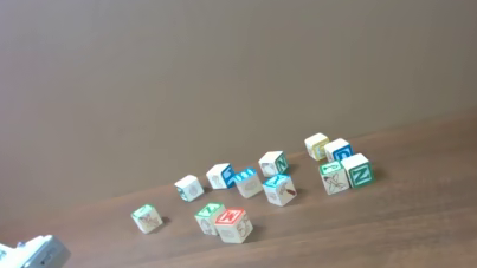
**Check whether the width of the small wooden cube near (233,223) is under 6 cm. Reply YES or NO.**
YES.

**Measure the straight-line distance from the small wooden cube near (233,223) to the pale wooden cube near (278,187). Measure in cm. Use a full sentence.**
Measured in 3D, the distance from the small wooden cube near (233,223) to the pale wooden cube near (278,187) is 7.9 cm.

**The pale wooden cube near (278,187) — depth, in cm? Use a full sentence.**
In this image, the depth of the pale wooden cube near (278,187) is roughly 49.8 cm.

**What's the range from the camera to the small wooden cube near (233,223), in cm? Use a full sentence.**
The distance between the lens and the small wooden cube near (233,223) is 45.3 cm.

